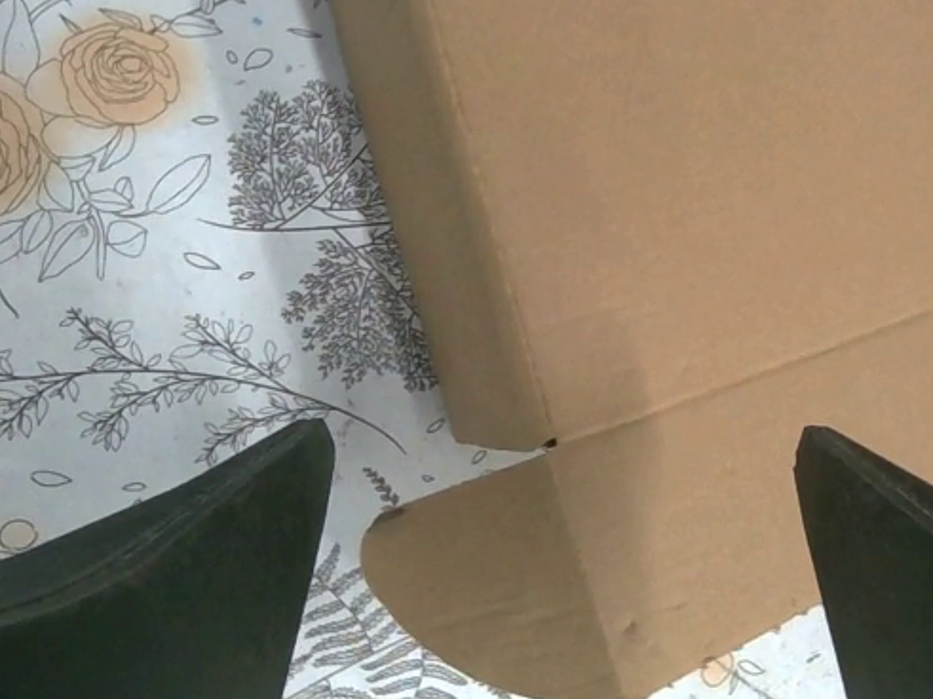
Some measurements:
The approach depth from the fingertips to the box at (774, 139) is about 92 millimeters.
In the left-right direction, the box at (774, 139) is displaced from the claw by 52 millimeters right.
